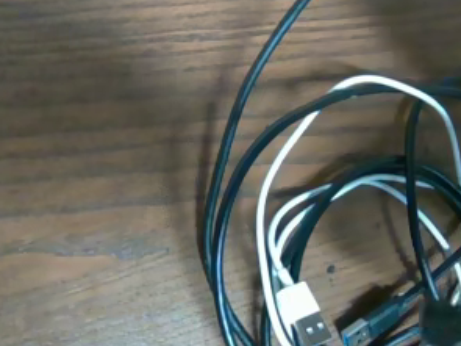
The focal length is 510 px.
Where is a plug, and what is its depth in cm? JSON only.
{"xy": [297, 301], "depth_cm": 22.4}
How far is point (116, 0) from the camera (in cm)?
22.8
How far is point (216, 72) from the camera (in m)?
0.24
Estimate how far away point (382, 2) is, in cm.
27.1
